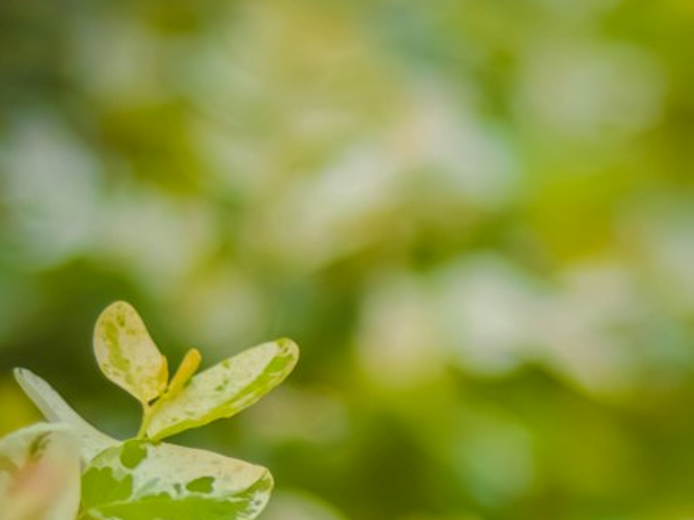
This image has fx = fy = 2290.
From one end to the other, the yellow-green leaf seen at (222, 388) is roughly 0.9 in.
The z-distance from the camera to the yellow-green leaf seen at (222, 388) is 12.2 in.
